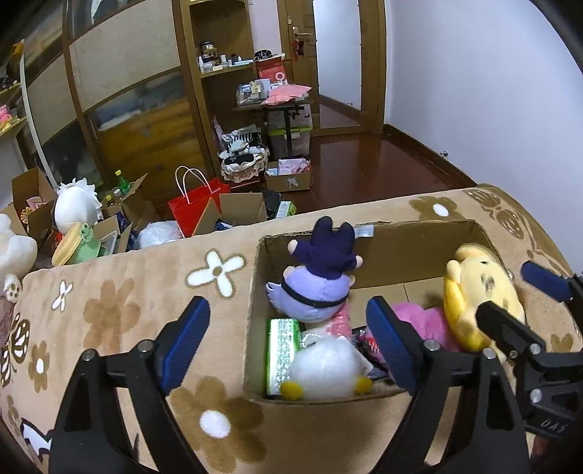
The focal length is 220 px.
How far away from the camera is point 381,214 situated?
0.37 m

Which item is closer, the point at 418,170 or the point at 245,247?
the point at 245,247

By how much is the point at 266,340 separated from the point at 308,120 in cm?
142.7

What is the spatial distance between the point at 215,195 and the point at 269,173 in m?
0.45

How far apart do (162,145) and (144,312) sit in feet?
3.76

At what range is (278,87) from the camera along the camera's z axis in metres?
0.91

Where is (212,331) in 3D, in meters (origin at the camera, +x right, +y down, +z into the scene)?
(-0.096, 0.117, 0.253)

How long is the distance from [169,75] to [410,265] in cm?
131.5

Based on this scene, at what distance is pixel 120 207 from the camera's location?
2.508ft

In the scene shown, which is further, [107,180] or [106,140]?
[107,180]

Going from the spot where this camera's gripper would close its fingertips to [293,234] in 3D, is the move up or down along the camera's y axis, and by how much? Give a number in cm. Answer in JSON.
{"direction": "up", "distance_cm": 3.8}

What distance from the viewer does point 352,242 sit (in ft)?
0.62

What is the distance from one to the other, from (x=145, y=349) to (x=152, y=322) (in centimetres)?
25.4

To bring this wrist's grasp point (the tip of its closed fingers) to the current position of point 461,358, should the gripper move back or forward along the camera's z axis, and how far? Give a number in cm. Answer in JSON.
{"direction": "back", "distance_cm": 7.3}

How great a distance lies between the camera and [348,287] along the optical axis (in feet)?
0.66

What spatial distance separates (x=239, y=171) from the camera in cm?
108.2

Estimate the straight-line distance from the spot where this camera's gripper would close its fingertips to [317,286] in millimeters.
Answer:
64

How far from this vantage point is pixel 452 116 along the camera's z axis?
1.06 m

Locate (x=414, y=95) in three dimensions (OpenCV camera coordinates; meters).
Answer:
(1.013, -1.152, 1.336)

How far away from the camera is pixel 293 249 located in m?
0.20

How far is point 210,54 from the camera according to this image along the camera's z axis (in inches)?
34.14

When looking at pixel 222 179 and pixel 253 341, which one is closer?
pixel 253 341

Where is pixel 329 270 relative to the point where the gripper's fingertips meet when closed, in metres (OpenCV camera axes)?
(0.035, -0.008, 0.059)

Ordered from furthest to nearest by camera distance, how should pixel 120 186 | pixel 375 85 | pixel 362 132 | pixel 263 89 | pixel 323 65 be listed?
pixel 362 132 > pixel 375 85 > pixel 323 65 > pixel 263 89 > pixel 120 186

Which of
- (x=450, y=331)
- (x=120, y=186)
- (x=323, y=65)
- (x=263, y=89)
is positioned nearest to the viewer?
(x=450, y=331)

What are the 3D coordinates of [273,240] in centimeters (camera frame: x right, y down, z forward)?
(-1.4, 0.1, 20.8)

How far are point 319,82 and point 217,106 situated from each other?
91.3cm
